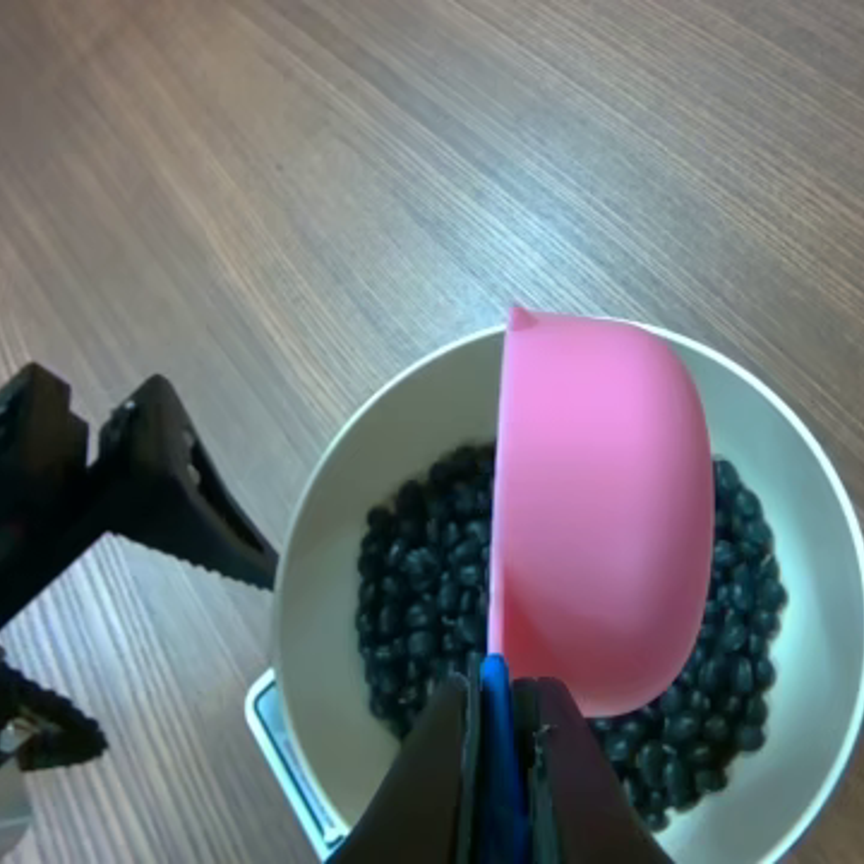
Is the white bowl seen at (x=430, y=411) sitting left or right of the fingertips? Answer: Left
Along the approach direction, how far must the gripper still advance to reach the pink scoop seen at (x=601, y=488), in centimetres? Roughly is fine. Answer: 3 centimetres
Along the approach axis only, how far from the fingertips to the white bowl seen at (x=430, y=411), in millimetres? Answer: 164 millimetres
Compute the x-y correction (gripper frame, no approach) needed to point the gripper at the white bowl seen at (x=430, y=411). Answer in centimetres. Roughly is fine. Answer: Left 3 centimetres, then down 3 centimetres
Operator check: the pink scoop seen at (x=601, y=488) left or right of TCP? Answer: Right
